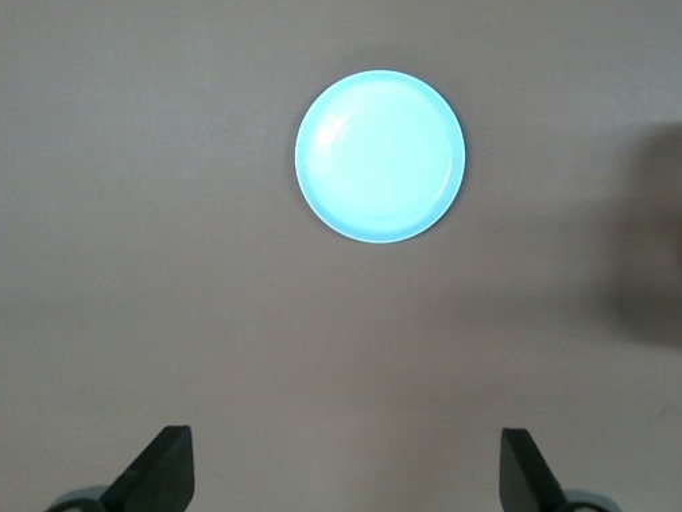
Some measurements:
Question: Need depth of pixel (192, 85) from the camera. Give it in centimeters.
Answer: Its depth is about 59.1 centimeters.

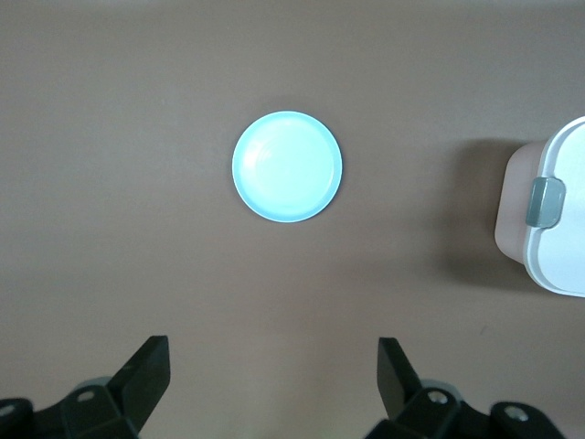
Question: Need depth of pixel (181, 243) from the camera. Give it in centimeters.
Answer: Its depth is about 63.5 centimeters.

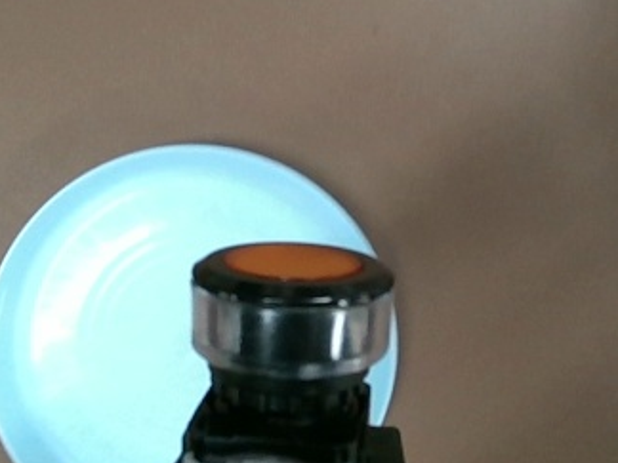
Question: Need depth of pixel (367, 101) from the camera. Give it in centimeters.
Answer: Its depth is about 35.3 centimeters.

